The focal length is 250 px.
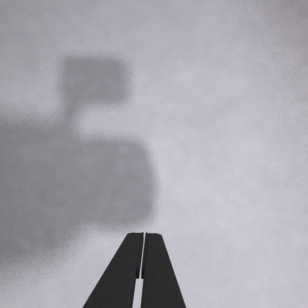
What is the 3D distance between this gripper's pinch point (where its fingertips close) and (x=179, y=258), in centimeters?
9.6

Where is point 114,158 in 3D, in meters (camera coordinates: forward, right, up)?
(0.246, -0.038, -0.004)

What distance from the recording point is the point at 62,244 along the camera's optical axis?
21.3cm

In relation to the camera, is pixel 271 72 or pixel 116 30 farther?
pixel 116 30

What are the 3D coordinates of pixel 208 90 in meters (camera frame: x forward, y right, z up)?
(0.271, 0.059, 0.068)

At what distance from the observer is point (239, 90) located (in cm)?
26.7

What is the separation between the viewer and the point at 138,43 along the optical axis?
12.64 inches

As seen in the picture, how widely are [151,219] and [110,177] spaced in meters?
0.06

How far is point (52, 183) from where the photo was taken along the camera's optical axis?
0.24 m

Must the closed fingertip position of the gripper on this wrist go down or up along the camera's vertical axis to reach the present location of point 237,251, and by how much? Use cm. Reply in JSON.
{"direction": "down", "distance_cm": 3.8}

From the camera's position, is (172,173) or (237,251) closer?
(237,251)

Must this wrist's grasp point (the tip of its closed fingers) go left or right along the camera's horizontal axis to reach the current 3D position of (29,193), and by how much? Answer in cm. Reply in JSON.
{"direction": "left", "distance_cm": 11.3}

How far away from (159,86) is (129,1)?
172 millimetres

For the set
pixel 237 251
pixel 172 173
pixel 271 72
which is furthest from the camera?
pixel 271 72

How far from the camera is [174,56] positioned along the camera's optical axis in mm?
302

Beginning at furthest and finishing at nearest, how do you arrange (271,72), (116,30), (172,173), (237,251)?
1. (116,30)
2. (271,72)
3. (172,173)
4. (237,251)

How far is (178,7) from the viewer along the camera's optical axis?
1.133 ft

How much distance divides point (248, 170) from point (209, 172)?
3.4 cm

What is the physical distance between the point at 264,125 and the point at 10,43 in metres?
0.35

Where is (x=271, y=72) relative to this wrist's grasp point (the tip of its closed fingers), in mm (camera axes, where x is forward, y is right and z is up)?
(158, 132, 126)

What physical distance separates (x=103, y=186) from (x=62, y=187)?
4.0 cm

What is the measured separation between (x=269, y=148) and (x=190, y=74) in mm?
119

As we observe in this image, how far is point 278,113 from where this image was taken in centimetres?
24.8

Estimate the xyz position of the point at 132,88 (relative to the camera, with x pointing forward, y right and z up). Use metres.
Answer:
(0.286, -0.024, 0.075)

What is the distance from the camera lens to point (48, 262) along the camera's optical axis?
207 millimetres

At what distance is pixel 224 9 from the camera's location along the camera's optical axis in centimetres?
33.2
